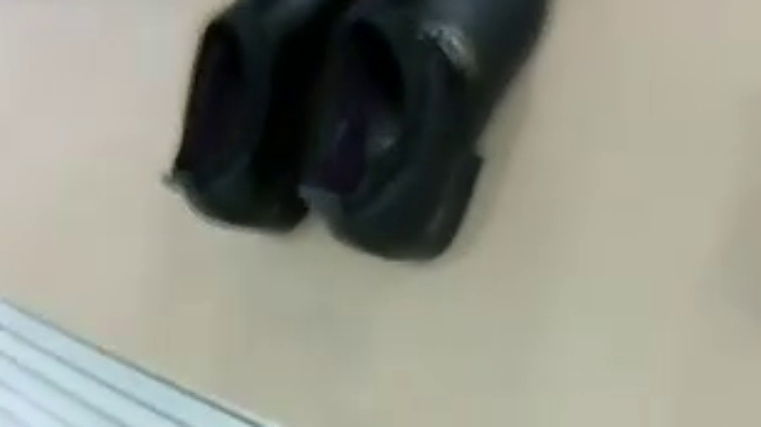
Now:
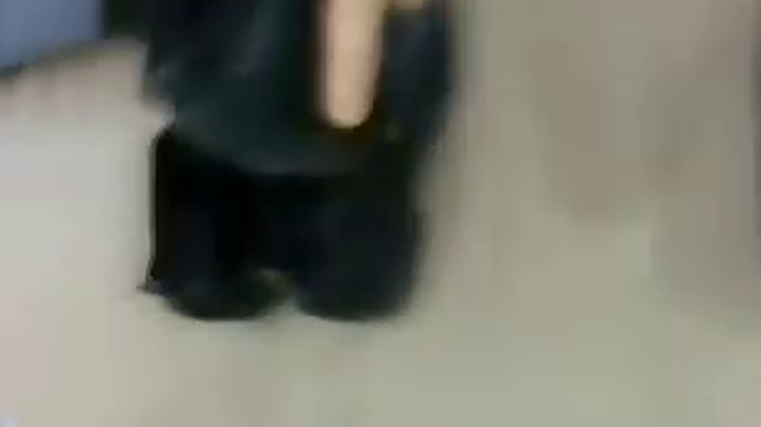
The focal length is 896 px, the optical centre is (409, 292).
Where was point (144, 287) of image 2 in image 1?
[168, 177]
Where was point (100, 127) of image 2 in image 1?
[144, 0]
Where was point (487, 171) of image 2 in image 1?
[558, 129]
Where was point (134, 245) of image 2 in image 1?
[163, 132]
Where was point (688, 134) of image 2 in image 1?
out of view
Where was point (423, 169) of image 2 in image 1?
[491, 112]
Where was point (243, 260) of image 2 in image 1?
[280, 170]
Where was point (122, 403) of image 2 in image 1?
[115, 293]
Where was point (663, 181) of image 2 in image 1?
[745, 181]
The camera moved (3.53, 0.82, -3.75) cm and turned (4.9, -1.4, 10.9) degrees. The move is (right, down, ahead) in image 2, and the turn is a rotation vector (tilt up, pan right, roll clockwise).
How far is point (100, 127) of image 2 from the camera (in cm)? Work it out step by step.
Same point in image 1: (144, 0)
Lens distortion: too large to triangulate
Depth: about 79.2 cm
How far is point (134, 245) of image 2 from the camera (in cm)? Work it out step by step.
Same point in image 1: (163, 132)
Lens distortion: too large to triangulate
Depth: about 74.3 cm
